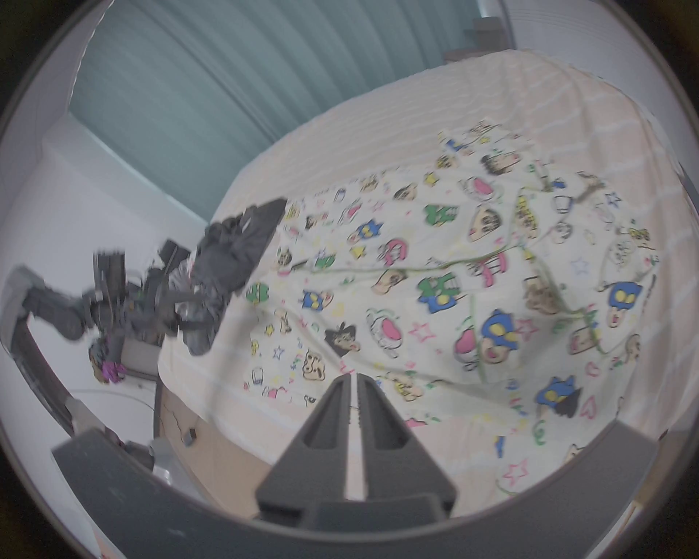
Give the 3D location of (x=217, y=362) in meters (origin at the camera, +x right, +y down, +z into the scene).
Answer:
(-0.303, 0.192, 0.360)

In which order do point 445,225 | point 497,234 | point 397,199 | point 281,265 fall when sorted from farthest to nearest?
1. point 281,265
2. point 397,199
3. point 445,225
4. point 497,234

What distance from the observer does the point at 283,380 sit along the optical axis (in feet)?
0.83

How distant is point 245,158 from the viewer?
4.644 feet

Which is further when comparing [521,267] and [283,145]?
[283,145]

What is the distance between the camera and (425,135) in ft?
1.13

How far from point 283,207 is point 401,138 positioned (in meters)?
0.35

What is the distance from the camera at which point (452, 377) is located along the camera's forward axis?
0.16 m

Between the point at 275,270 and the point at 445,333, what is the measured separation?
0.32 metres

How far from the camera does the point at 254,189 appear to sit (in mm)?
746

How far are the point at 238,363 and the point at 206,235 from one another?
0.46 metres

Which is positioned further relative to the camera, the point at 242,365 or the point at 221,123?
the point at 221,123

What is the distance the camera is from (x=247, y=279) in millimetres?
421

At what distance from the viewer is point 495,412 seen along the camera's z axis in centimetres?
11.8

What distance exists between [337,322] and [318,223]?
0.696 ft

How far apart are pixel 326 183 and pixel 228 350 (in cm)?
45.4

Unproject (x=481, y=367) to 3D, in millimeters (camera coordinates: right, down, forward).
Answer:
(127, 84, 146)

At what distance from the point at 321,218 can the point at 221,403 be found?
0.44 meters

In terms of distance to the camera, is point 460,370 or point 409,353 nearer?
point 460,370

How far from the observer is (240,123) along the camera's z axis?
1120 mm

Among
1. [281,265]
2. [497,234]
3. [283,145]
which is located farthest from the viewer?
[283,145]

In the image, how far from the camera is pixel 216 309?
0.41 m

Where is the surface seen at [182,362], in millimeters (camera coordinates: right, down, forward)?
(-537, 268, 452)
